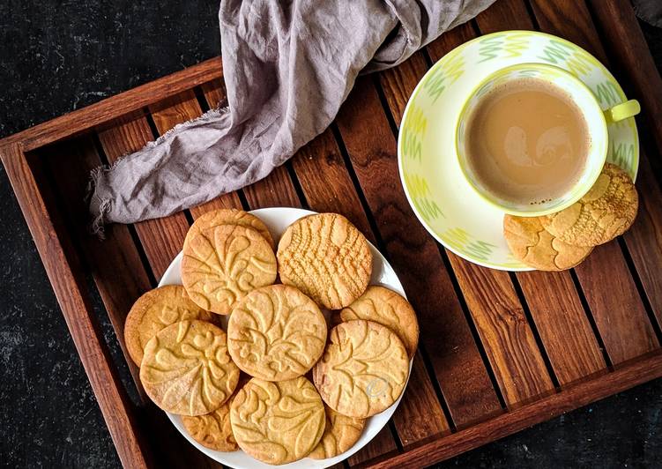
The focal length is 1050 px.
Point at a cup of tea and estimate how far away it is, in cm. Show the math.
Position in the image: (534, 137)
Endpoints: (458, 160), (638, 106)
Apparent size = √((638 - 458)² + (160 - 106)²) = 188 px
Real size ≈ 10.9 cm
Depth = focal length × real size / apparent size = 1050 × 10.9 / 188 = 60.9 cm
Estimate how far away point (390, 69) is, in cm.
67.6
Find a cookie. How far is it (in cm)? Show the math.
Position in the image: (189, 368)
Endpoints: (145, 347), (234, 390)
Apparent size = √((234 - 145)² + (390 - 347)²) = 99 px
Real size ≈ 6.0 cm
Depth = focal length × real size / apparent size = 1050 × 6.0 / 99 = 63.6 cm
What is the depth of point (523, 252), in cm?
62.3
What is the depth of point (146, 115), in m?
0.68
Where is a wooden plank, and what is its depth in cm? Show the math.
Position in the image: (473, 279)
Endpoints: (399, 68), (529, 398)
Apparent size = √((529 - 399)² + (398 - 68)²) = 355 px
Real size ≈ 22.9 cm
Depth = focal length × real size / apparent size = 1050 × 22.9 / 355 = 67.7 cm
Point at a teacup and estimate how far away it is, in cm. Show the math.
Position in the image: (587, 113)
Endpoints: (458, 159), (638, 107)
Apparent size = √((638 - 458)² + (159 - 107)²) = 187 px
Real size ≈ 10.6 cm
Depth = focal length × real size / apparent size = 1050 × 10.6 / 187 = 59.5 cm
